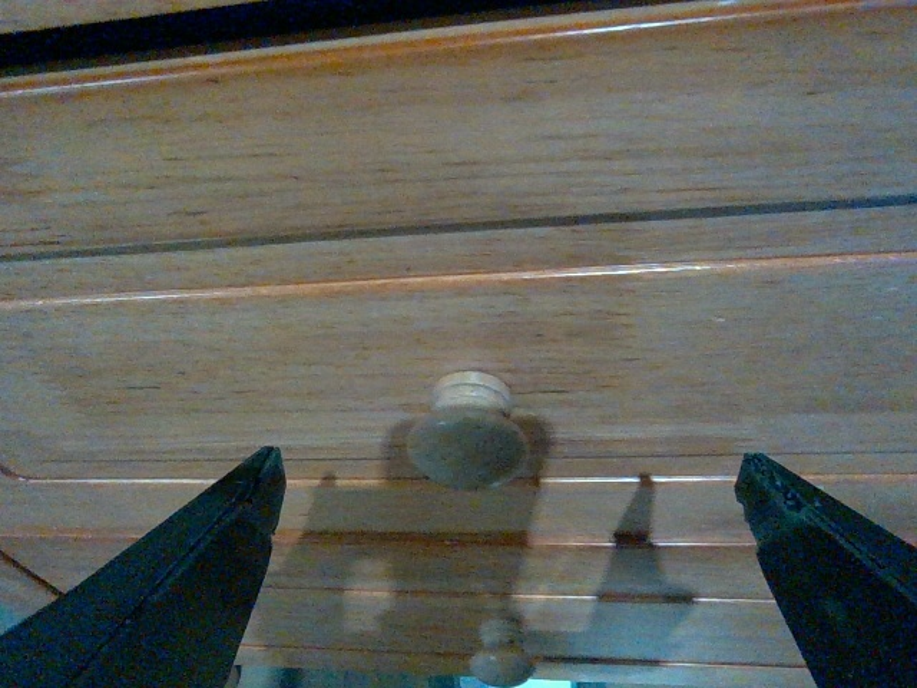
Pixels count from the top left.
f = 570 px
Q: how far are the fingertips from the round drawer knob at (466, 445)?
13 mm
